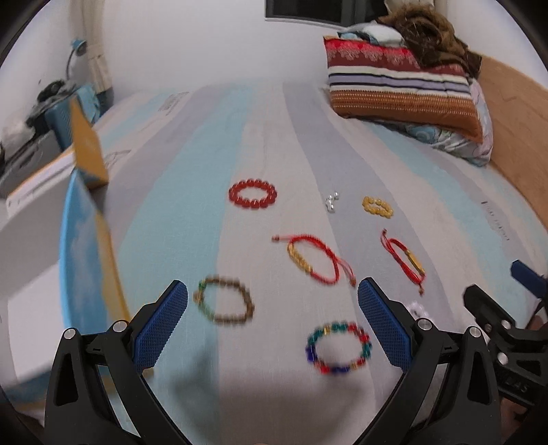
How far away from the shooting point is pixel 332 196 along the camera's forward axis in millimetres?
332

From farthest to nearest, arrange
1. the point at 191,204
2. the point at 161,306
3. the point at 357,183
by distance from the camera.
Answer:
the point at 357,183, the point at 191,204, the point at 161,306

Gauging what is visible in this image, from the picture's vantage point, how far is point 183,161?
0.418 metres

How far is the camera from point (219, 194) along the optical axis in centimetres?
33.2

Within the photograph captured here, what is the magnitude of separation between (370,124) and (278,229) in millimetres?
684

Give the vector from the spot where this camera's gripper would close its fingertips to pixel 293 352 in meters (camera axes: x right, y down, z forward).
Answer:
(0.020, 0.087, 0.044)

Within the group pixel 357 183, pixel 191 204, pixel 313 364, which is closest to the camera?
pixel 313 364

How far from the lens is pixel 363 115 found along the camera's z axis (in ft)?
2.284

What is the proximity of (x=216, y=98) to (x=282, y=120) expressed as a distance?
0.399 metres

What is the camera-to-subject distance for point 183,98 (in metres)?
0.809

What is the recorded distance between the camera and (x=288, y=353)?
17.3cm

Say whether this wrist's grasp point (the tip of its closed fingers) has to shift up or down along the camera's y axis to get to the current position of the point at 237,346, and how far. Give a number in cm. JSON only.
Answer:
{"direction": "down", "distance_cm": 8.2}

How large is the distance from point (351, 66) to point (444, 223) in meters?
0.699

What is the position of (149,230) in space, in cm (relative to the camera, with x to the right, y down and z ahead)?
(-17.9, 0.9, 26.9)

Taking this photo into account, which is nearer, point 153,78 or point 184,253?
point 184,253

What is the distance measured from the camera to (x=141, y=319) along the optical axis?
68 millimetres

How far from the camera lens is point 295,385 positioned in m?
0.151

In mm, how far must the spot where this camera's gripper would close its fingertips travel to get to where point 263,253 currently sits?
124

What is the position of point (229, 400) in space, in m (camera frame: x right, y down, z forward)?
(-0.039, 0.159, 0.138)

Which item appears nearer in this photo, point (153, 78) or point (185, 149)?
point (185, 149)

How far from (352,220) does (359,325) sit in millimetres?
157

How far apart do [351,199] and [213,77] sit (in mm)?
1074

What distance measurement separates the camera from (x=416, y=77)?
51.8 cm

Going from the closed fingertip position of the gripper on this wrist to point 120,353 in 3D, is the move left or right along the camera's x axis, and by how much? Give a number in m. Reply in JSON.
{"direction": "left", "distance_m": 0.051}

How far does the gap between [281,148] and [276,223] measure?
251 millimetres

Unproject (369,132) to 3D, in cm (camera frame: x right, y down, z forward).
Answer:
(33.0, -31.7, 62.0)

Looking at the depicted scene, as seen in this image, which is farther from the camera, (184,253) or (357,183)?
(357,183)
